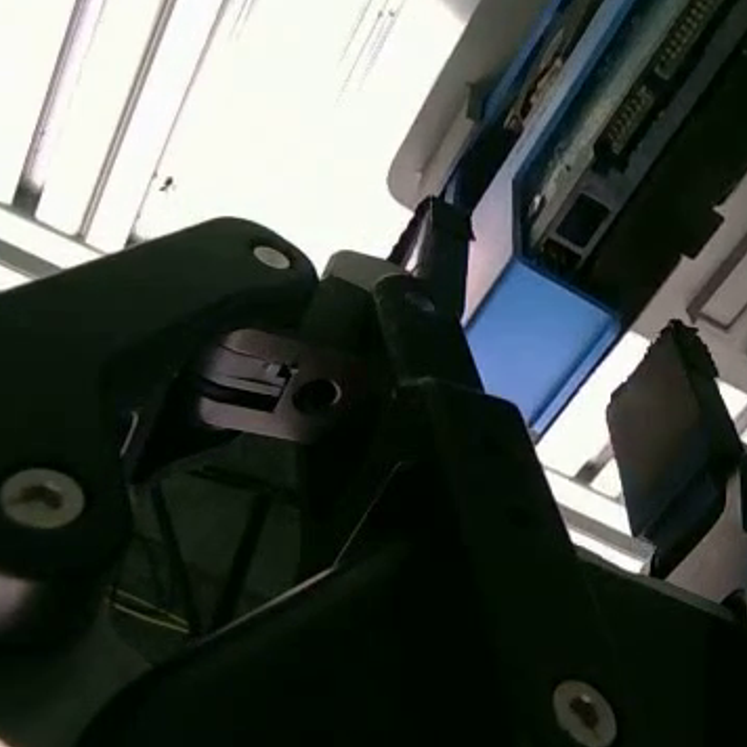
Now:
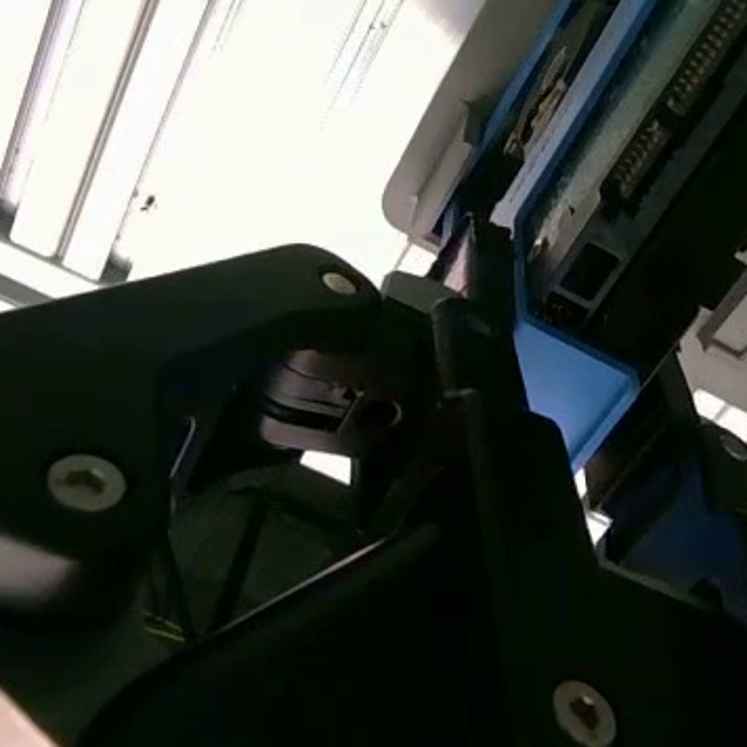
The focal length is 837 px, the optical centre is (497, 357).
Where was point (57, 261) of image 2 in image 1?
[80, 239]
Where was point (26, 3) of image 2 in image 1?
out of view
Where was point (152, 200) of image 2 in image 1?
[170, 181]
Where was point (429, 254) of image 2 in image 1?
hidden
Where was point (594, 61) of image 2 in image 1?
[584, 41]
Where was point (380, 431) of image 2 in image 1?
moved
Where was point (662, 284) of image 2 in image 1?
[640, 233]
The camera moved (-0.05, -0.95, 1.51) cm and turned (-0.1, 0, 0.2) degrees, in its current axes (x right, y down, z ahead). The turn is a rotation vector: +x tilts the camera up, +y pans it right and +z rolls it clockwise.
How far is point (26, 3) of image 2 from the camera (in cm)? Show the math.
Same point in image 1: out of view, so can't triangulate
Estimated depth ≈ 24.1 cm
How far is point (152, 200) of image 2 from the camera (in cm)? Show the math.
Same point in image 1: (170, 181)
Lens distortion: small
With the camera's turn undone = (170, 181) rotated by (0.1, 0, -0.2) degrees = (169, 181)
Shift in y = 181 − 200 = -19 px
Pixels from centre = 181 − 357 = -176 px
Depth = (focal length × move down − pixels from centre × move ahead) / shift = (837 × (-0.95) − (-176) × 1.51) / (-19) = (-795.15 − (-265.76)) / (-19) = -529.39 / (-19) = 27.9 cm
